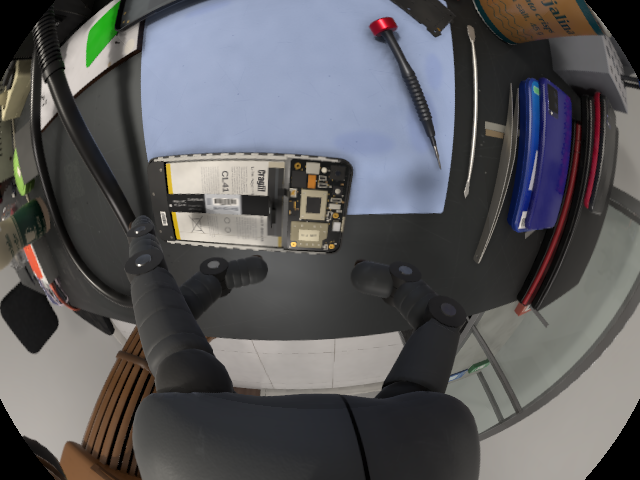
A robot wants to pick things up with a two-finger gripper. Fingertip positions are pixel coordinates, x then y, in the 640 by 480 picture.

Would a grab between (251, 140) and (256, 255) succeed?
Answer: Yes

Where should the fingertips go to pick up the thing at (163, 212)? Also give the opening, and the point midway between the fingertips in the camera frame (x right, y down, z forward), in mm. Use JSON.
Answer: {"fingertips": [[238, 140], [242, 254]], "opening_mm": 90, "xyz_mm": [-59, -27, 147]}

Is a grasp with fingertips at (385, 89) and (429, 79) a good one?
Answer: Yes

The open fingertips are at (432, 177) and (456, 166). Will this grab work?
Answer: No

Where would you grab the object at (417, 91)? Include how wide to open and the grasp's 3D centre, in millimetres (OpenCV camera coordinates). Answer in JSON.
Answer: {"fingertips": [[395, 104], [430, 90]], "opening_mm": 32, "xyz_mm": [64, -98, 115]}

